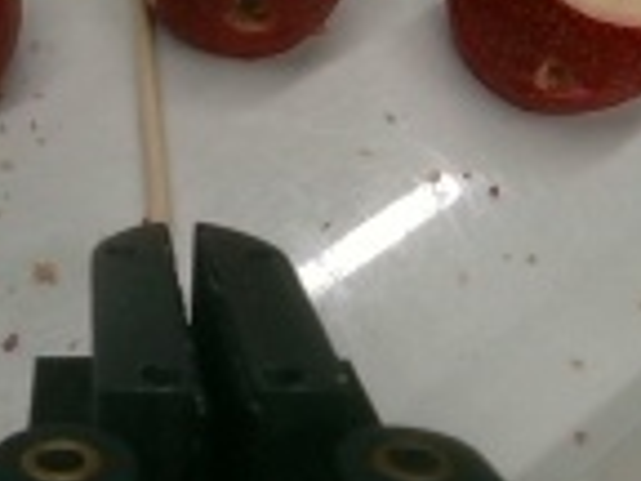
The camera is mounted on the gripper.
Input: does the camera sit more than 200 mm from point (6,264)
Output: no
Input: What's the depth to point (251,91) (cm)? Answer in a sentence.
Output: Seen from the camera, point (251,91) lies at a depth of 13.3 cm.
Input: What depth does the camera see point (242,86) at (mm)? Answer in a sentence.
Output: From the lens, point (242,86) is about 133 mm away.
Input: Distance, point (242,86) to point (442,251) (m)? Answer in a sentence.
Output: In the real scene, point (242,86) and point (442,251) are separated by 0.034 m, point to point.
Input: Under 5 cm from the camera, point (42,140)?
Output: no
